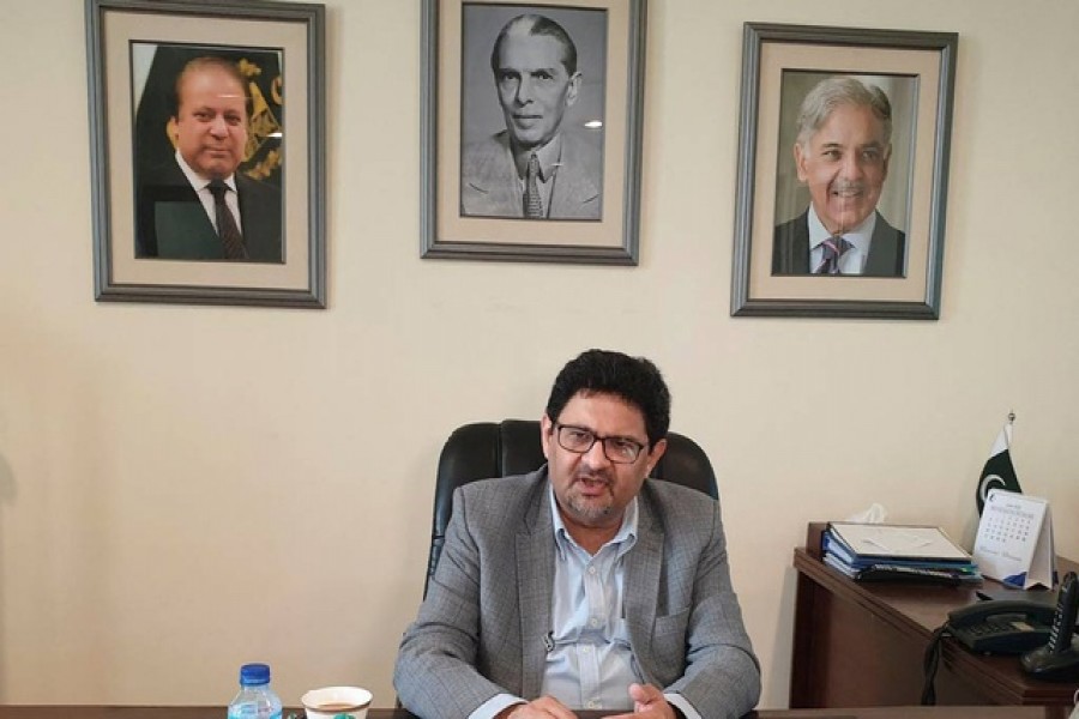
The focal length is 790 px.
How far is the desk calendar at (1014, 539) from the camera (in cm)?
188.2
